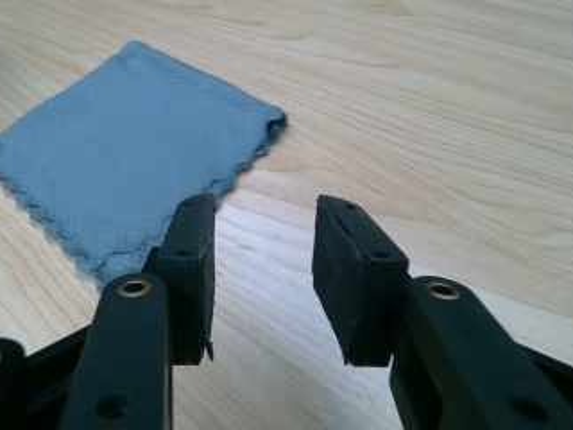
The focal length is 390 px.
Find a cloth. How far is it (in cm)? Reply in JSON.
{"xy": [145, 138], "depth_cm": 20.6}
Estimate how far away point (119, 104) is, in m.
0.226
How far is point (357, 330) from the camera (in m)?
0.073
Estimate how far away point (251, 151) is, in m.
0.193
